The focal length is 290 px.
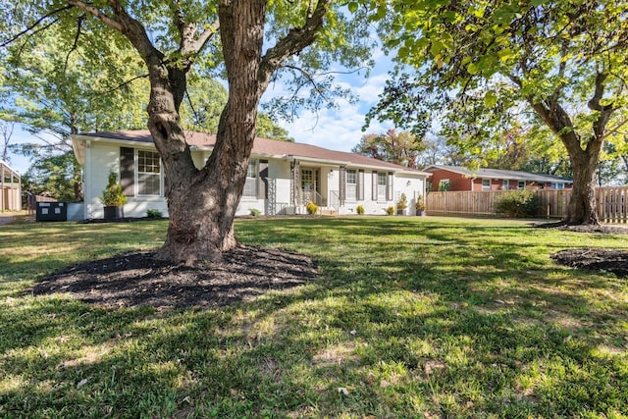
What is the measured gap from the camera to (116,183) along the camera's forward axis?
37.9 feet

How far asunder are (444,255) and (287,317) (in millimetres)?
3820

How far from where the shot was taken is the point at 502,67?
556cm

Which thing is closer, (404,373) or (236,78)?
(404,373)

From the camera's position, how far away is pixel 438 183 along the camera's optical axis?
29000 mm

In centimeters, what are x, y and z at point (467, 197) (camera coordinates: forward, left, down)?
(2108, -1098, -84)

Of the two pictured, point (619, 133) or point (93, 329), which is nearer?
point (93, 329)

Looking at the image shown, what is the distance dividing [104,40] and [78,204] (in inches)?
361

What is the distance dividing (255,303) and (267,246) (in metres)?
2.86

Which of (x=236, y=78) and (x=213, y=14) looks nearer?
(x=236, y=78)

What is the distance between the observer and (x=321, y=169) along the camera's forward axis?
57.8 ft

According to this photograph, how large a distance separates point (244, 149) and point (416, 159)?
40.4 m

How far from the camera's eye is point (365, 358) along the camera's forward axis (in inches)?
83.7

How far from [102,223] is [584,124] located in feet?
54.4

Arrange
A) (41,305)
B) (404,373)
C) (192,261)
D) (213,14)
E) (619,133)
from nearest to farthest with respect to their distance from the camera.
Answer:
(404,373), (41,305), (192,261), (213,14), (619,133)

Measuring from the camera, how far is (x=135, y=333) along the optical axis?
2416 millimetres

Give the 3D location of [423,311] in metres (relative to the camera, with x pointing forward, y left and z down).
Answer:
(2.95, -1.09, 1.02)

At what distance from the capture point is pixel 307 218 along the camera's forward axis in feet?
44.6

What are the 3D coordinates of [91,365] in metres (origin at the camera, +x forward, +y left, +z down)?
(2.01, 1.52, 1.07)

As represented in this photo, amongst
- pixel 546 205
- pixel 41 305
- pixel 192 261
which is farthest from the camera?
pixel 546 205

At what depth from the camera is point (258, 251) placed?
15.8 ft

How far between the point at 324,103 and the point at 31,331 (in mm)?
6476

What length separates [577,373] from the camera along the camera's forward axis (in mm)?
1953
